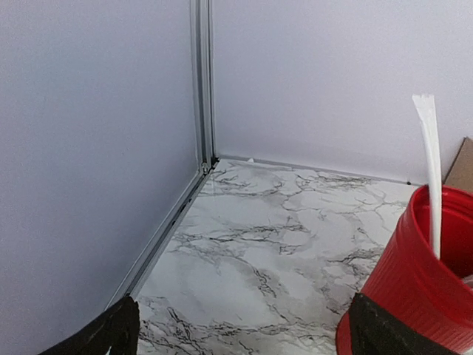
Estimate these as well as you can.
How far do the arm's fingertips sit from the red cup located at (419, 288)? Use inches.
4
